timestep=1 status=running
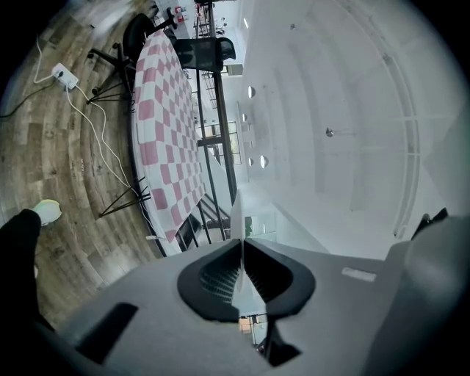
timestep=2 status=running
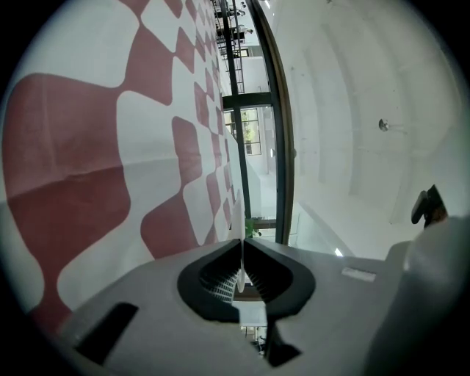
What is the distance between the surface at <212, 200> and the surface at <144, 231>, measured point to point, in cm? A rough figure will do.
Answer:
16 centimeters
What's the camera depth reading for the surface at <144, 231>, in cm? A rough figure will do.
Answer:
7 centimeters
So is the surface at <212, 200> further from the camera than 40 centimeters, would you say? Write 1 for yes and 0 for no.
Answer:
0
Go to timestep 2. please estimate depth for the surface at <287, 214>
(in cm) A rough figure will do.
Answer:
59 centimeters
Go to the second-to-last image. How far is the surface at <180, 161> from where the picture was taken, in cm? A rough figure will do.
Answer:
61 centimeters
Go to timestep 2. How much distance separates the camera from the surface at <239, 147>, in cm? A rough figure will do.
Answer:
53 centimeters
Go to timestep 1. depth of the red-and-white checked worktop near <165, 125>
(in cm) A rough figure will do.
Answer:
46 centimeters
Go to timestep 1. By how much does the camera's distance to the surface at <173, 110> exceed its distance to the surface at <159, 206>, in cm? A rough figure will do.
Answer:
12 centimeters
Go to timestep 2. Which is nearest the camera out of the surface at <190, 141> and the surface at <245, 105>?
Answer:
the surface at <190, 141>
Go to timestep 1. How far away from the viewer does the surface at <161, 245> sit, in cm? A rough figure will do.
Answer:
118 centimeters
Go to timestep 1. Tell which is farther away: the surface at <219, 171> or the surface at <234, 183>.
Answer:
the surface at <219, 171>
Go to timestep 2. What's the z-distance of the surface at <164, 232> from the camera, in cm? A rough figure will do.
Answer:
9 centimeters
